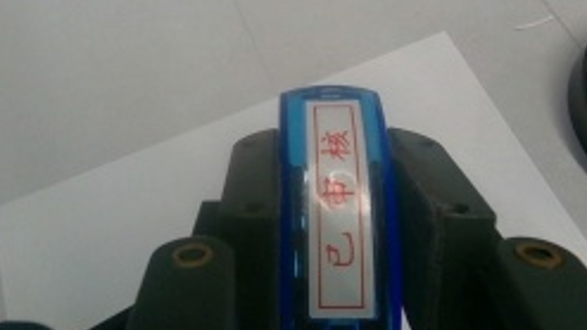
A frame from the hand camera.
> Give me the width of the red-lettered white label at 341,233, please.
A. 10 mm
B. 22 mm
A. 10 mm
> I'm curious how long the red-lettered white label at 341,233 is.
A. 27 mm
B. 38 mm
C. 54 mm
B. 38 mm
